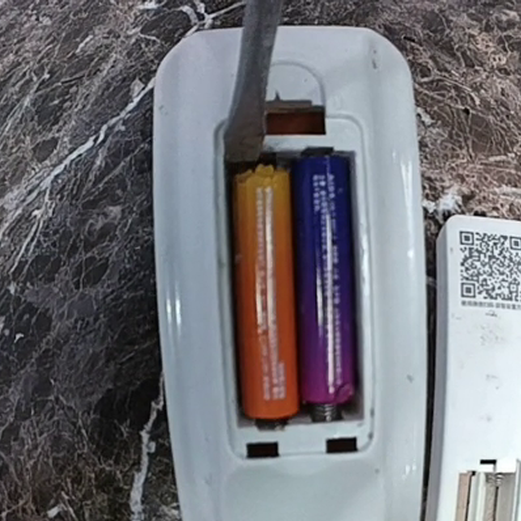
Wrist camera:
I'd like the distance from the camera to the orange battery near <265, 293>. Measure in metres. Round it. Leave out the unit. 0.07
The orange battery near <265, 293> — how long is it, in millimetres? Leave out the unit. 42
